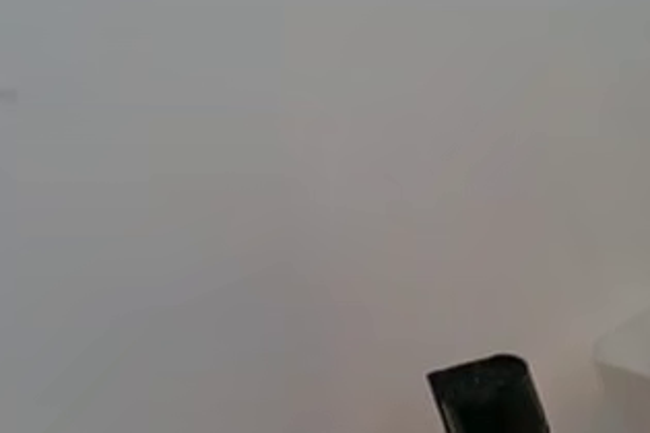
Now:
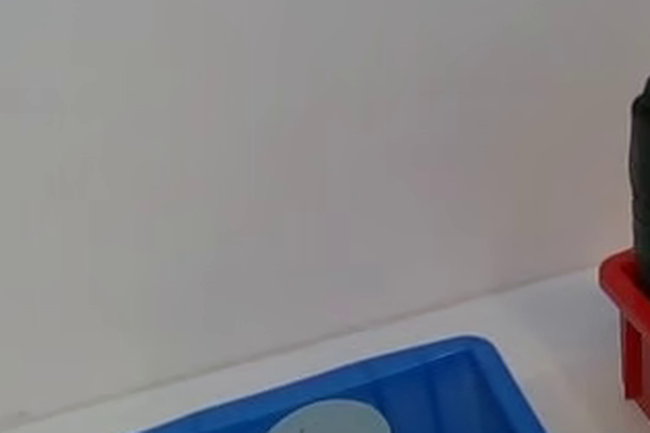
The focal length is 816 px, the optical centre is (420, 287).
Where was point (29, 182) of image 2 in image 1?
out of view
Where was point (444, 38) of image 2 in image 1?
out of view
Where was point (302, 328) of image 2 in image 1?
out of view
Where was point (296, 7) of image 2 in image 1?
out of view
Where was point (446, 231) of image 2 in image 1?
out of view
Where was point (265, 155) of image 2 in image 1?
out of view
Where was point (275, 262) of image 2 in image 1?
out of view
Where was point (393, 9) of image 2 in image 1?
out of view
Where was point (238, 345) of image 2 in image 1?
out of view
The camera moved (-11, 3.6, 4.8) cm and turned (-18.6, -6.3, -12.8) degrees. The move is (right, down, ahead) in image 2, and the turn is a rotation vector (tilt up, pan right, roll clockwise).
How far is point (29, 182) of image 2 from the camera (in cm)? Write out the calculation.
Match in image 1: out of view, so can't triangulate
Depth by eye ≈ 38.5 cm
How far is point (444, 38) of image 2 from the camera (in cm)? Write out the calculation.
Match in image 1: out of view, so can't triangulate
Depth by eye ≈ 40.3 cm
